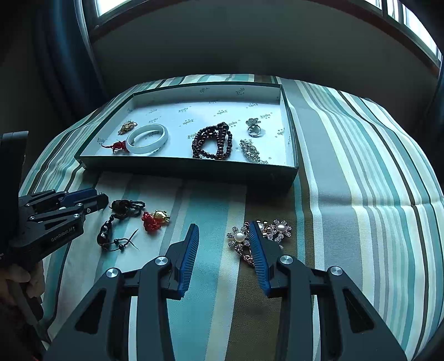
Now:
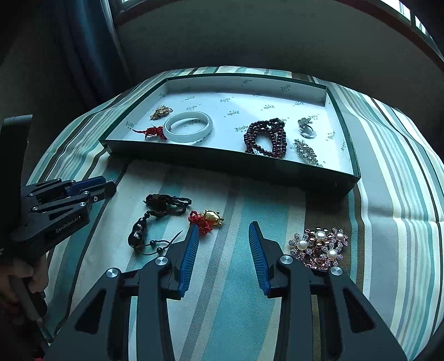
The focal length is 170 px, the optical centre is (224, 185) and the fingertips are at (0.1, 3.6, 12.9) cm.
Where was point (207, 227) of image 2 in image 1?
[155, 224]
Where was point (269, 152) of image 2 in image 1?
[212, 155]
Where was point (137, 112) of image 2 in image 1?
[107, 128]
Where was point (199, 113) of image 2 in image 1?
[157, 126]
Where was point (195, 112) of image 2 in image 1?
[154, 125]
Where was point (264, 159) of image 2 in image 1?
[207, 162]
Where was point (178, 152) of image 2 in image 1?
[138, 162]
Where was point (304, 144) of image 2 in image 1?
[248, 143]
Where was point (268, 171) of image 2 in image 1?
[212, 172]
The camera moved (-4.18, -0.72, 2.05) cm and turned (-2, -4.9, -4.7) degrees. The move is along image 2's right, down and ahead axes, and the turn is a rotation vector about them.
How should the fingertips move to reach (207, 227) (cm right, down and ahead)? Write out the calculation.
In image 1: (155, 224)
Lens distortion: too large to triangulate
Estimated depth: about 13.7 cm
Right of the camera = (x - centre x) * depth / focal length = (207 - 224) * 13.7 / 170 = -1.4 cm
Down from the camera = (y - centre y) * depth / focal length = (227 - 185) * 13.7 / 170 = 3.4 cm
Offset = (right, down, depth) - fingertips = (-1.4, 3.4, 13.7) - (0.1, 3.6, 12.9) = (-1.5, -0.2, 0.8) cm
Between the fingers? maybe
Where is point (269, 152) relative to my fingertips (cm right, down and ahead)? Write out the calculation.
In image 1: (212, 155)
Lens distortion: small
With the camera's turn undone = (212, 155) rotated by (2, 4.9, 4.7) degrees = (229, 149)
Shift in x = 229 - 269 = -40 px
Pixels from centre = 229 - 224 = 5 px
Depth = (focal length * move right - pixels from centre * move ahead) / shift = (170 * (-4.18) - 5 * 2.05) / (-40) = (-710.6 - 10.25) / (-40) = -720.85 / (-40) = 18.0 cm
Right of the camera: about 5.0 cm
Down from the camera: about -3.7 cm
Offset = (right, down, depth) - fingertips = (5.0, -3.7, 18.0) - (0.1, 3.6, 12.9) = (4.9, -7.3, 5.1) cm
Between the fingers? no
